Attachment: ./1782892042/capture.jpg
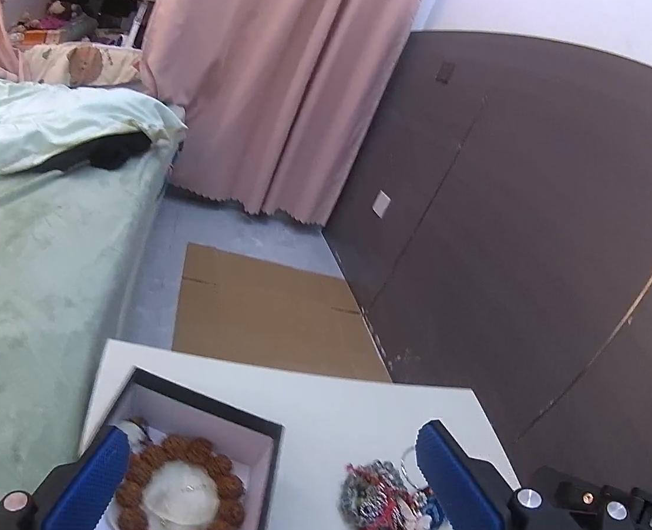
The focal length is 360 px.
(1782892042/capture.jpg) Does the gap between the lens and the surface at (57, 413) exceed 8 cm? yes
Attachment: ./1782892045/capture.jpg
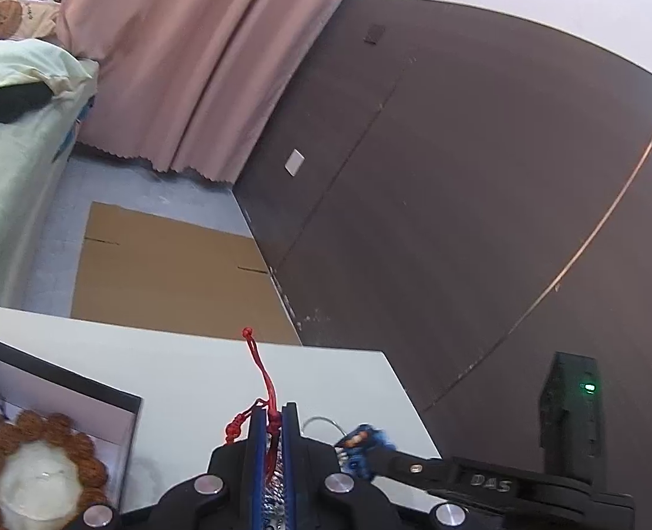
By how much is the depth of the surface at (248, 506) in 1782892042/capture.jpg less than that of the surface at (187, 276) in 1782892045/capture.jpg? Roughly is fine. 90 cm
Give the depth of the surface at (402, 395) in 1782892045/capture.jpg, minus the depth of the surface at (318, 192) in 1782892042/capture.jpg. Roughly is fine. -135 cm
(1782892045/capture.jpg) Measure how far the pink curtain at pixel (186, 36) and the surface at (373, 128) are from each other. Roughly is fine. 86 cm
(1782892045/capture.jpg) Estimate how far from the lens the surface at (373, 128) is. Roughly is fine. 111 cm
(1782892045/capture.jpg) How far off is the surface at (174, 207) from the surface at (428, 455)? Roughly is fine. 137 cm
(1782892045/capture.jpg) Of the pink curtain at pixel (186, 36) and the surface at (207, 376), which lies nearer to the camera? the surface at (207, 376)
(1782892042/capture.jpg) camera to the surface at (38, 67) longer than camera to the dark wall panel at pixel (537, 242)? yes
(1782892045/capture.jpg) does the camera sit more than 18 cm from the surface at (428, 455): yes
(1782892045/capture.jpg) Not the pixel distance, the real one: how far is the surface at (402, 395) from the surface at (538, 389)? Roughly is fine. 38 cm
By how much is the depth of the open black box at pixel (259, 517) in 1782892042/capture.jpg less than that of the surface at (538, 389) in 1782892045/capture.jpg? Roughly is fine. 42 cm
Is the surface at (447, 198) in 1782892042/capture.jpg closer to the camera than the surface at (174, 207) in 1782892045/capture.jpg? yes
